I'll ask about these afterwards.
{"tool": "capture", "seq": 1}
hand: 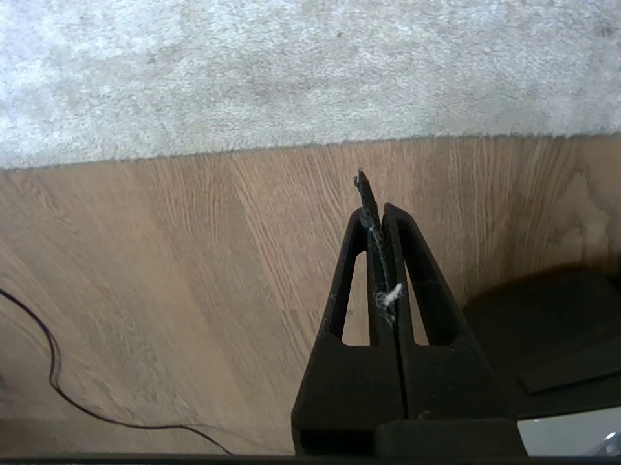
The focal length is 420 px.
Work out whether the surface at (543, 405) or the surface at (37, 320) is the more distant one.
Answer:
The surface at (37, 320)
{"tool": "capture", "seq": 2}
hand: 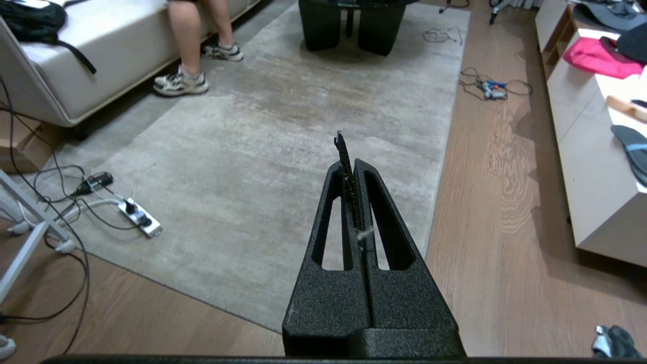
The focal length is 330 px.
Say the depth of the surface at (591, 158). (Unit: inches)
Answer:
About 45.8 inches
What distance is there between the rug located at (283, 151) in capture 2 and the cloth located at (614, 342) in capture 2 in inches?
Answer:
About 53.3 inches
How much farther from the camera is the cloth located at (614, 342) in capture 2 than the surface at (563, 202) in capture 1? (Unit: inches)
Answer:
20.2 inches
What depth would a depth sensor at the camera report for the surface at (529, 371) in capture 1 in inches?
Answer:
About 14.1 inches
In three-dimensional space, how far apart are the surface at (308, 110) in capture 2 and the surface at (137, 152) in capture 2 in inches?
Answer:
About 33.7 inches
